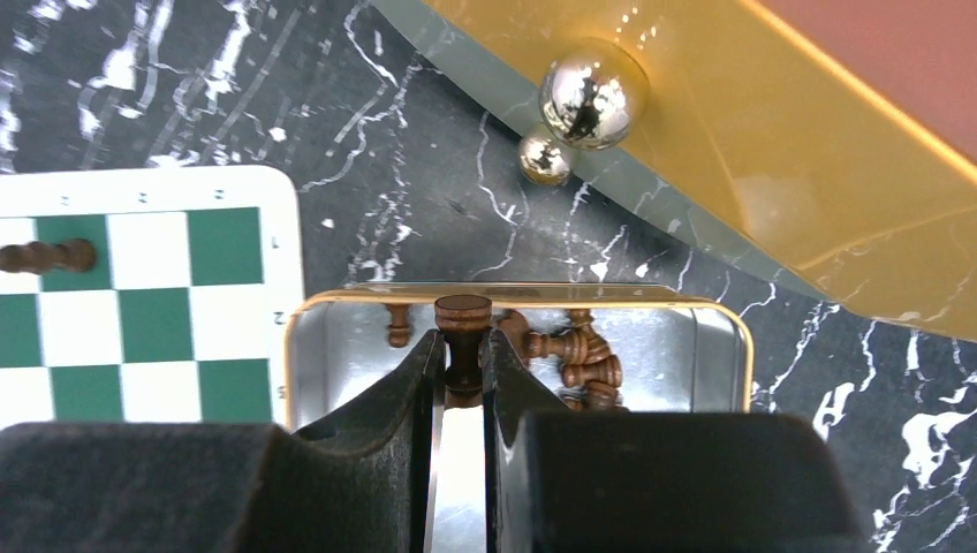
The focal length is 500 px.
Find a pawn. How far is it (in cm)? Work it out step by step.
Location: (601, 371)
Edge pixels: (562, 371), (621, 371)
Apparent size = 621 - 562 = 59 px
True size ≈ 2.7 cm
Depth = focal length · true size / apparent size = 500 · 2.7 / 59 = 22.9 cm
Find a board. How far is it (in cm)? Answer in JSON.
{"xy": [144, 339], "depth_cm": 24.4}
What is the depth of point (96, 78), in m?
0.236
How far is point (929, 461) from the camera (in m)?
0.255
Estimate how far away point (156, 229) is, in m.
0.240
